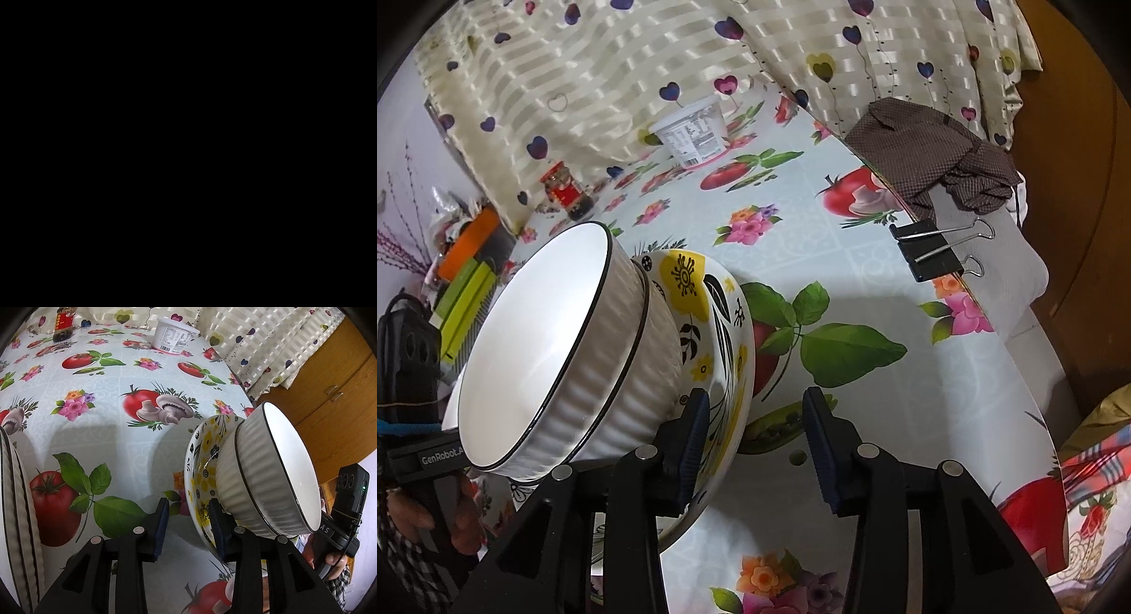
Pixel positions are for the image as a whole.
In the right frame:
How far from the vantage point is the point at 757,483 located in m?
0.115

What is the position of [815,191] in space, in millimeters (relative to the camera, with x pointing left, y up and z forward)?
(-54, 111, 228)

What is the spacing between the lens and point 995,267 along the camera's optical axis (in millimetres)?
342

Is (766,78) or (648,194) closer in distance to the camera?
(648,194)

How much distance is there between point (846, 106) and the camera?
499 mm

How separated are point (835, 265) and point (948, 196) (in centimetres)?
45.1

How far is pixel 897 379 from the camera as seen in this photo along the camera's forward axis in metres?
0.118

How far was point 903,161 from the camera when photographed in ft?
1.444

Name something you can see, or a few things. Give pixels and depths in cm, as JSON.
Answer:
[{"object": "binder clip", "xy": [933, 249], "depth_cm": 14.8}, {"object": "brown cloth", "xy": [933, 151], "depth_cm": 39.7}]

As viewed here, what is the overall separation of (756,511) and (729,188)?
0.293 metres

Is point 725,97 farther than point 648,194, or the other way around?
point 725,97

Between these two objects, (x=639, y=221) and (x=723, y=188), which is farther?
(x=639, y=221)

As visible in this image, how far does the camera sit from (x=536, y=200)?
2.007ft

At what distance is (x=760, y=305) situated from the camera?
17.7cm

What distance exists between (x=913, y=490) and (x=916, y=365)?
69 mm

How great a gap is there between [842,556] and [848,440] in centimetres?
5.5

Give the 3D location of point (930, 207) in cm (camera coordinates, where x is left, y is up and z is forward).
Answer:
(-31.9, 20.5, 42.4)

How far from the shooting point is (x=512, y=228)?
0.554 meters
